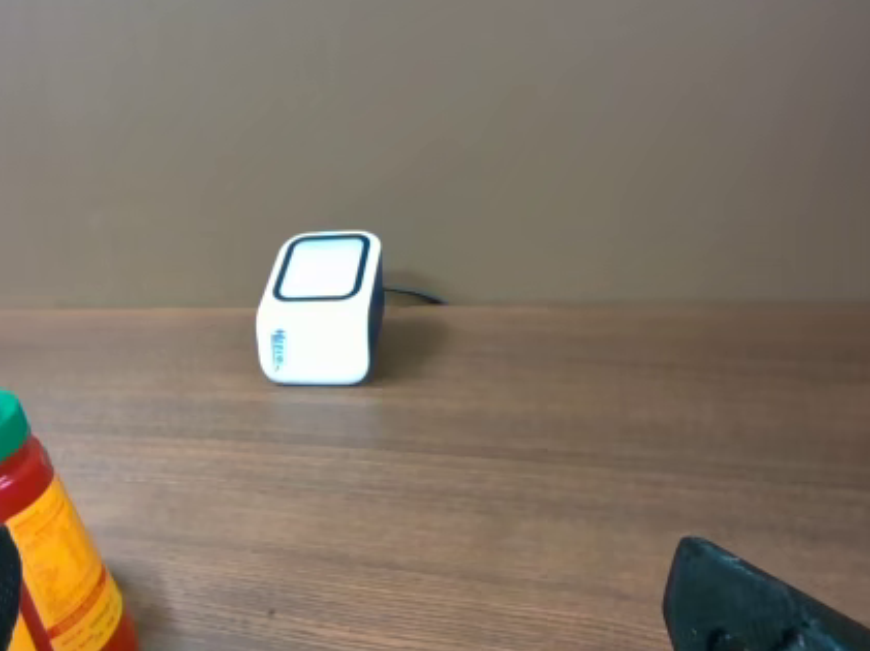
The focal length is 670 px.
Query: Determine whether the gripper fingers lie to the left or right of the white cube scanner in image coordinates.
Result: Right.
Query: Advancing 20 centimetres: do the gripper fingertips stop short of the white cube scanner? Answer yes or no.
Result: Yes.
